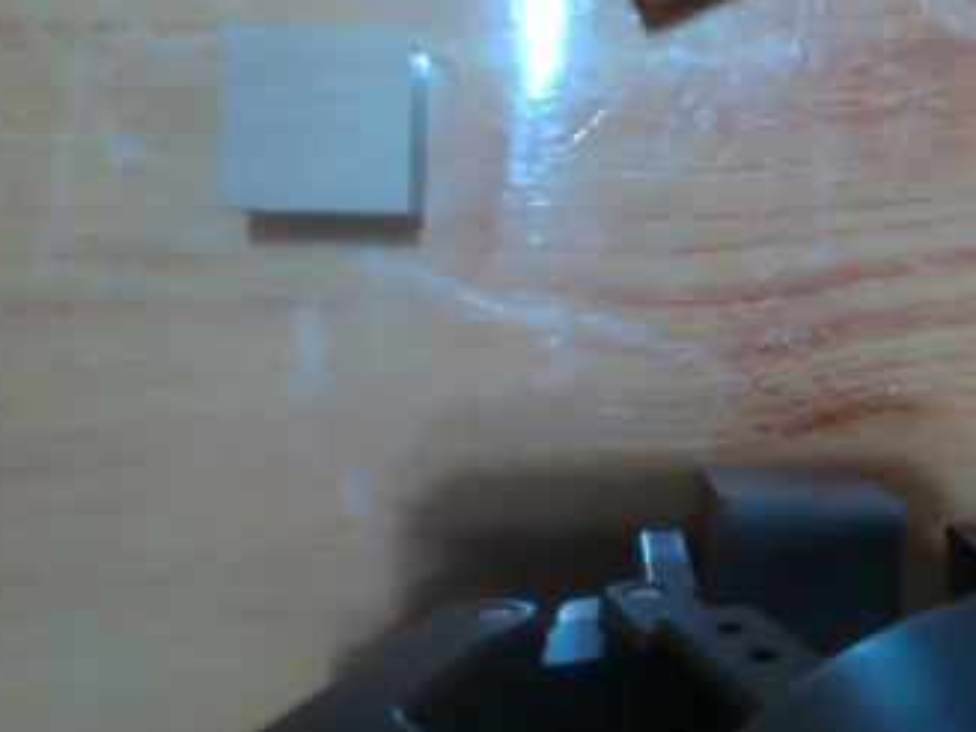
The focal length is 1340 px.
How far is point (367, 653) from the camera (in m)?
0.24
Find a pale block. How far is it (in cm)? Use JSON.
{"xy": [325, 87], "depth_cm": 21.0}
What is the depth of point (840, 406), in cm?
24.5
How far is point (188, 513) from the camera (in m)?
0.24
